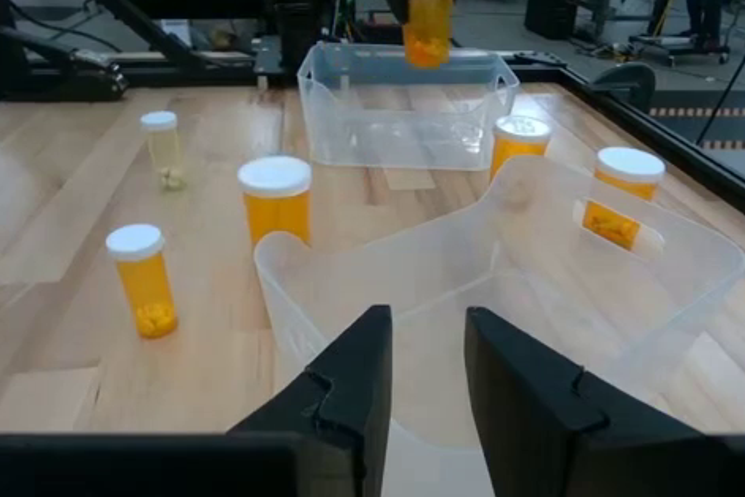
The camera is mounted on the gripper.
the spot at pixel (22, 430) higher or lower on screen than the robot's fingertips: lower
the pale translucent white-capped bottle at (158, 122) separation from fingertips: 377mm
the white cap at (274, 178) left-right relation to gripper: left
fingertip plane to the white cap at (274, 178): 215mm
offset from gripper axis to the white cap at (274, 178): 79mm to the left, 22mm down
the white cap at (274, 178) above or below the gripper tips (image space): above
